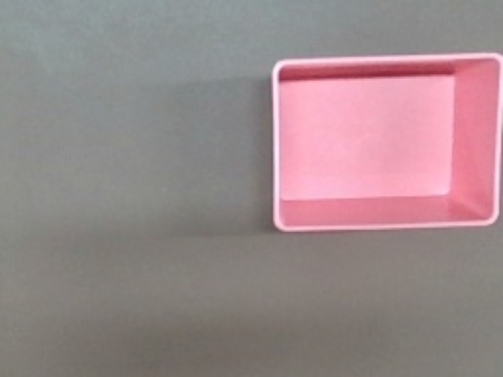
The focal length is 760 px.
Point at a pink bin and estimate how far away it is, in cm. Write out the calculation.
Pixel: (386, 138)
Edges: (275, 145), (499, 139)
Size in the image = √((499 − 275)² + (145 − 139)²) = 224 px
True size ≈ 15.0 cm
Depth = focal length × true size ÷ size in the image = 760 × 15.0 ÷ 224 = 50.9 cm
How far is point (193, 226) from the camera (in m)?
0.564
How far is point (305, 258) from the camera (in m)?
0.566
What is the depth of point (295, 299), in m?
0.572
